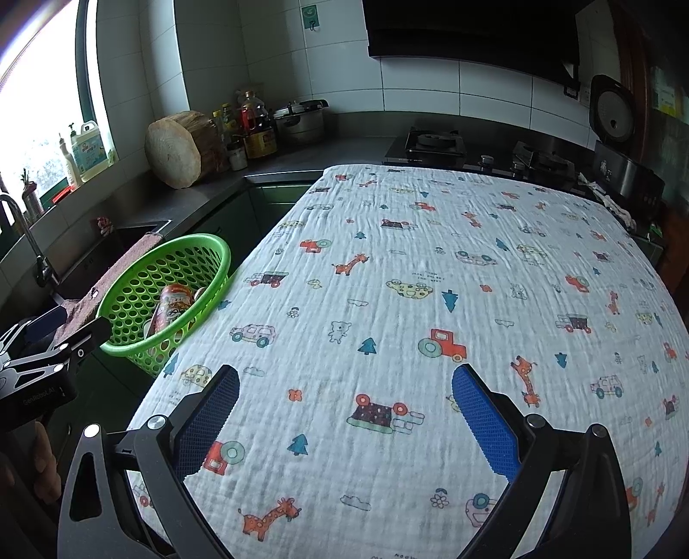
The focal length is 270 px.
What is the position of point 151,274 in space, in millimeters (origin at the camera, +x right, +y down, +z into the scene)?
(-377, -37, 421)

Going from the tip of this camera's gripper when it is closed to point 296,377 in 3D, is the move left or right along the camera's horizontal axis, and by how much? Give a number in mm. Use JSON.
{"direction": "left", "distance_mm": 42}

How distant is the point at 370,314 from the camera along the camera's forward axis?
26.8 cm

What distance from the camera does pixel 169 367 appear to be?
0.776 feet

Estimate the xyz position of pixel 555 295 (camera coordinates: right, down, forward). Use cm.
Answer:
(25.9, 0.3, 24.9)

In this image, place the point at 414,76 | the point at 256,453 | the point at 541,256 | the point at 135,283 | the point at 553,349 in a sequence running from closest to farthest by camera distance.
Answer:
the point at 256,453, the point at 553,349, the point at 541,256, the point at 135,283, the point at 414,76

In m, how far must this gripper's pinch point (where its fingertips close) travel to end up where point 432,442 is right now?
0.11

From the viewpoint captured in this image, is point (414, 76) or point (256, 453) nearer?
point (256, 453)

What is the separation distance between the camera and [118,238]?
676mm

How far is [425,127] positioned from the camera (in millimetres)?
932

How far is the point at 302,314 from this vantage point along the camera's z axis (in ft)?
0.91

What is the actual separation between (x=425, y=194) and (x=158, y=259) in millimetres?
534

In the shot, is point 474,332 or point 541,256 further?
point 541,256

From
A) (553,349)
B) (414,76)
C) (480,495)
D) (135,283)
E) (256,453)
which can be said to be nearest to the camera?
(480,495)

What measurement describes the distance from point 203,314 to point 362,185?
0.41 m

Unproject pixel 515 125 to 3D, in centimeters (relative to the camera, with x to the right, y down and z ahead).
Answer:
(73.2, -71.5, 78.1)

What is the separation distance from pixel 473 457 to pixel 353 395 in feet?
0.36

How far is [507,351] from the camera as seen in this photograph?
21.2 centimetres

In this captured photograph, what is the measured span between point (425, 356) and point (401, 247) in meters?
0.17

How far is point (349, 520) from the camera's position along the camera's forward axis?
0.13m

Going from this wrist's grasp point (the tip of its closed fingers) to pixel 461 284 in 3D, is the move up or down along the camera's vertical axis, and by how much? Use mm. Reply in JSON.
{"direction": "up", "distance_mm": 47}

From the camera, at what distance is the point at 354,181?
1.811ft

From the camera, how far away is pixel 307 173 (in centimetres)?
71.4

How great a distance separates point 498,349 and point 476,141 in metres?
1.06

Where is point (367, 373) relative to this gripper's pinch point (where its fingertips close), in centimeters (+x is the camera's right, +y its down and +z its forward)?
(1.9, 3.2, 9.0)

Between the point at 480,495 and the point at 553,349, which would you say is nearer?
the point at 480,495

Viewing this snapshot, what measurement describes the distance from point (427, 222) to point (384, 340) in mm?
233
